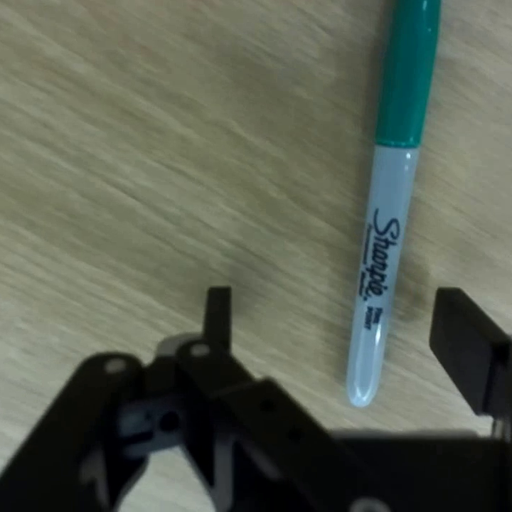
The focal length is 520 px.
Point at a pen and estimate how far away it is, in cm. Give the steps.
Position in the image: (385, 232)
Opposite edges: (369, 198), (408, 205)
Size in pixels = √((408 − 369)² + (205 − 198)²) = 40 px
Real size ≈ 1.1 cm
Distance = focal length × real size / size in pixels = 520 × 1.1 / 40 = 14.3 cm
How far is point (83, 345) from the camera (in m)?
0.173
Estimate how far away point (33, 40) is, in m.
0.143
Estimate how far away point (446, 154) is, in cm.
15.7
